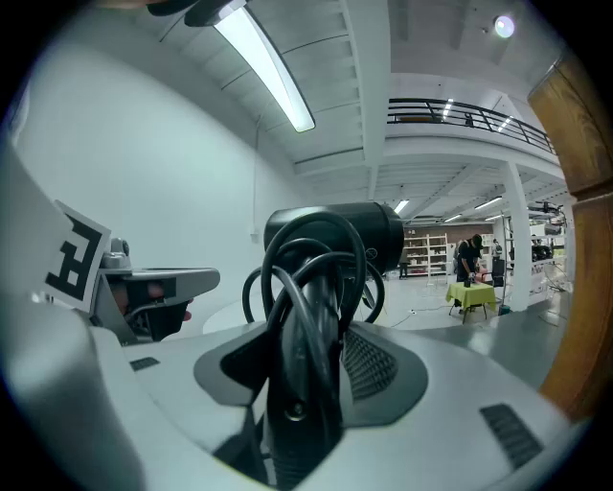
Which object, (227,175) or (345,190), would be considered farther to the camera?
(345,190)

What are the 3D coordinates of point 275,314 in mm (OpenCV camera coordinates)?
(-23, 46, 96)

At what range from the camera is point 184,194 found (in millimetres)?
659

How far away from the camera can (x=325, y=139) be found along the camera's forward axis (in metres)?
1.603

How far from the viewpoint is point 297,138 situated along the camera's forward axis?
61.58 inches

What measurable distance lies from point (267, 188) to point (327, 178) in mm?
1622

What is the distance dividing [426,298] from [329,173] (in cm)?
379.8

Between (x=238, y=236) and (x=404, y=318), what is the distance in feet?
10.158

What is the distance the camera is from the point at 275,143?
1.593m

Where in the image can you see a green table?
(471, 292)

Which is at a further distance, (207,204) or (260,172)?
(260,172)

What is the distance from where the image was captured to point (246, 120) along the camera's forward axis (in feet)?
3.566

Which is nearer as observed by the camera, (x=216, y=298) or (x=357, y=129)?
(x=216, y=298)

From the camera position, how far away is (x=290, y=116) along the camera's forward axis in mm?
925

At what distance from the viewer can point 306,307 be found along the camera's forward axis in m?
0.085

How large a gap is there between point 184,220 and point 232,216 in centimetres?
38.1

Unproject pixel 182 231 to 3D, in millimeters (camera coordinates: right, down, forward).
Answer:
(-695, -96, 658)

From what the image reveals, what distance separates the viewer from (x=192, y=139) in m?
0.651
